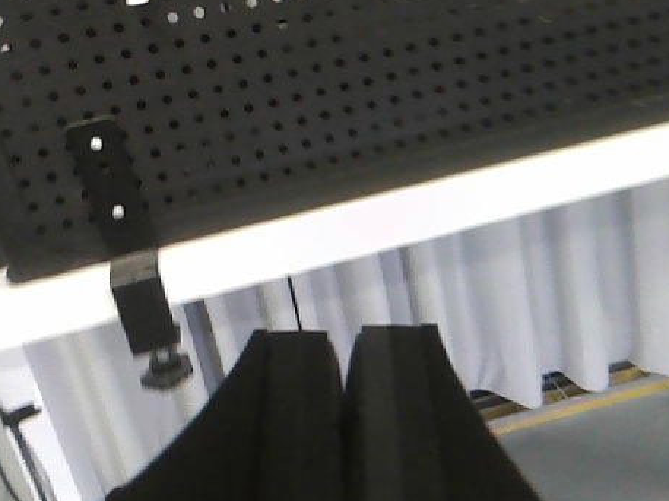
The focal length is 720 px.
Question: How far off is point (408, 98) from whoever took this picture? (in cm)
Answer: around 47.6 cm

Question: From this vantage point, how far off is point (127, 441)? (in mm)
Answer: around 1344 mm

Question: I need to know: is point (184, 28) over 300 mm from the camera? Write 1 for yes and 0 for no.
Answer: 1

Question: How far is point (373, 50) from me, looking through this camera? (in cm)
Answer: around 45.8 cm

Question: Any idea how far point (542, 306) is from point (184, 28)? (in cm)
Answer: around 115.9 cm

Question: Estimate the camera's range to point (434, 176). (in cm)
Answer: around 50.5 cm

